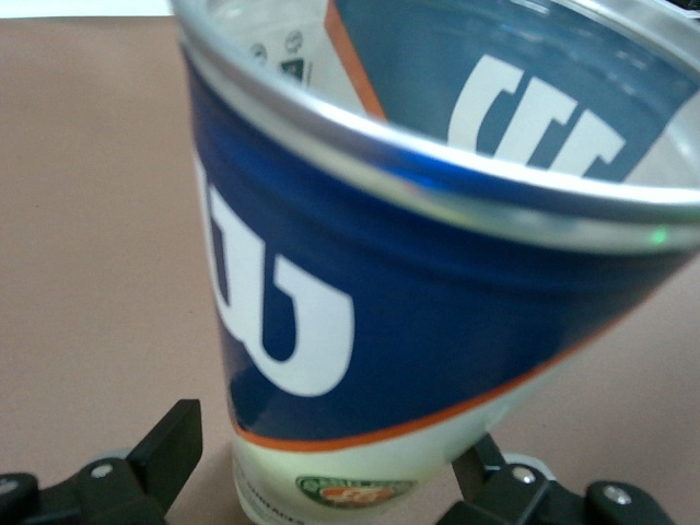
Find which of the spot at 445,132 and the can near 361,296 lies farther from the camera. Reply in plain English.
Out of the spot at 445,132 and the can near 361,296, the one further from the camera is the spot at 445,132.

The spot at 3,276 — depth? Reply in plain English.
The spot at 3,276 is at a depth of 23.9 centimeters.

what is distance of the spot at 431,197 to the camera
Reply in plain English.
In camera coordinates, the spot at 431,197 has a depth of 6.2 centimeters.

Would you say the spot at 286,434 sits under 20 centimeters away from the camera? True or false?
true

